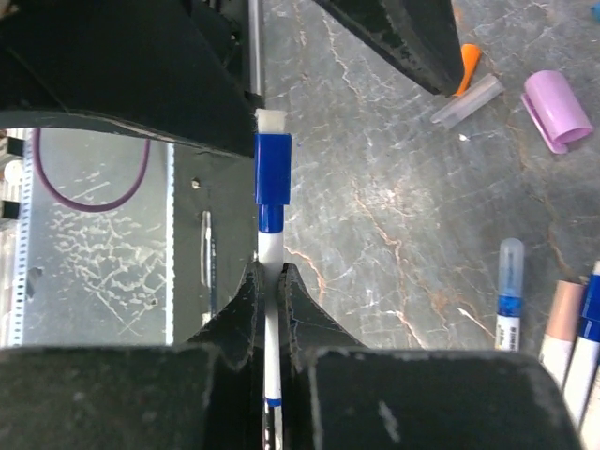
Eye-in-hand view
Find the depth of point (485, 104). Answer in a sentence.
From where the picture was taken, point (485, 104) is about 26.1 centimetres away.
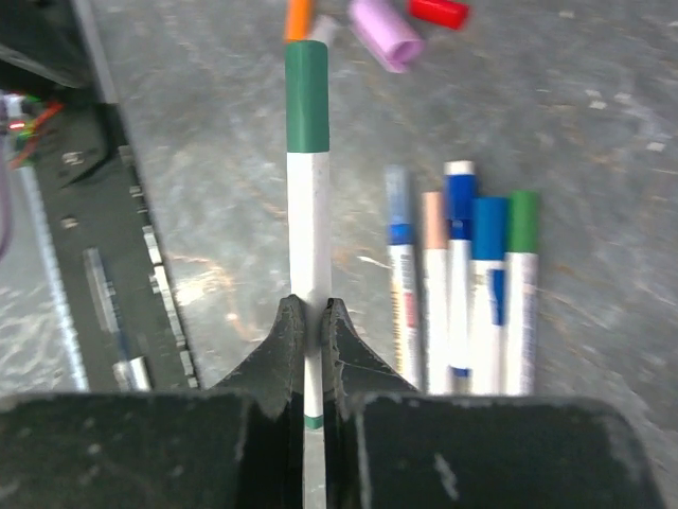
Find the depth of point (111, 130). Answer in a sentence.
From where the picture was taken, point (111, 130) is about 35.7 centimetres away.
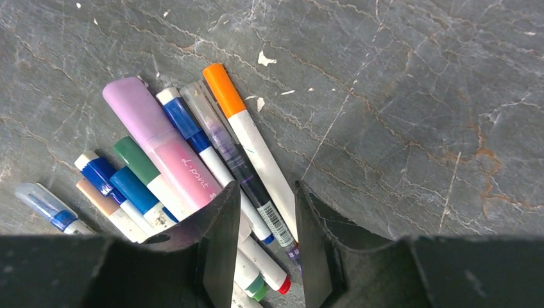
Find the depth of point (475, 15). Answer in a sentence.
From where the picture was taken, point (475, 15) is about 13.9 centimetres away.
